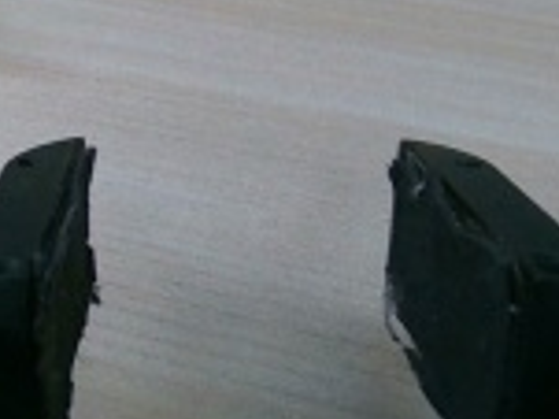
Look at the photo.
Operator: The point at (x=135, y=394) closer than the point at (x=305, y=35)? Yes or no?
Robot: yes
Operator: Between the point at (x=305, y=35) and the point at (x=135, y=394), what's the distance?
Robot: about 7.7 centimetres
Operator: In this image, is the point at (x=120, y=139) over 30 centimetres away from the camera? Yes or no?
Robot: no
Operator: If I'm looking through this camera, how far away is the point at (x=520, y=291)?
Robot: about 7.3 centimetres
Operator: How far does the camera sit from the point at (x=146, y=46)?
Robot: about 16.2 centimetres
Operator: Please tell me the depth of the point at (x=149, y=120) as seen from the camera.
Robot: about 15.3 centimetres
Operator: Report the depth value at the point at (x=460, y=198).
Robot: about 8.5 centimetres
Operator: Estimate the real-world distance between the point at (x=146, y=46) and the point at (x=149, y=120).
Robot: about 1.8 centimetres
